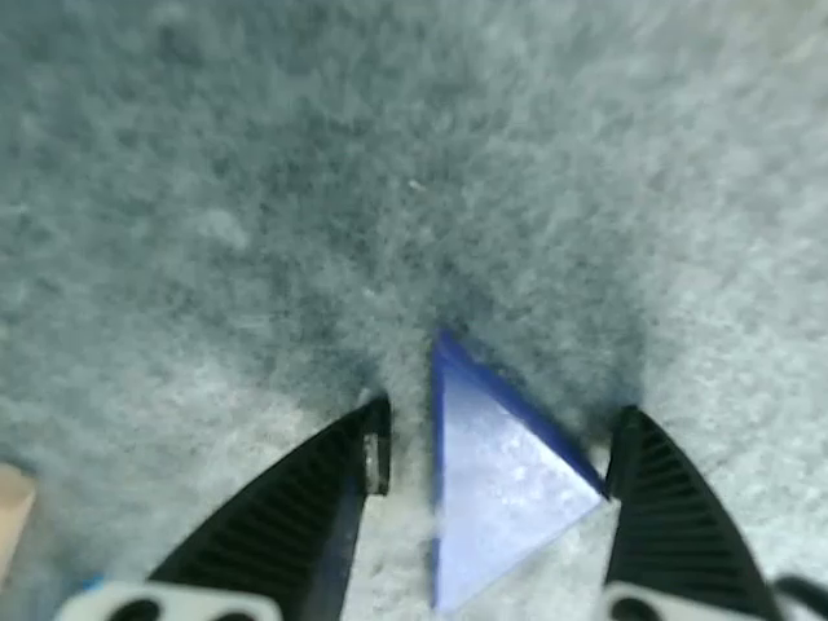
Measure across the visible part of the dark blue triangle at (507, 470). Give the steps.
Actual size ≈ 3.1 cm
Opposite edges: (435, 471), (594, 470)
Size in pixels = √((594 − 435)² + (471 − 470)²) = 159 px
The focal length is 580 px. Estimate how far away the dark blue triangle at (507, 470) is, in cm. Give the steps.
Depth = focal length × actual size ÷ size in pixels = 580 × 3.1 ÷ 159 = 11.3 cm
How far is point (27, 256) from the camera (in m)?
0.106
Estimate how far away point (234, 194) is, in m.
0.102
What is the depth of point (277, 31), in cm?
9.3
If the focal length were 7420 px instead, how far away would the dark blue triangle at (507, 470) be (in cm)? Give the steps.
Depth = focal length × actual size ÷ size in pixels = 7420 × 3.1 ÷ 159 = 144.7 cm
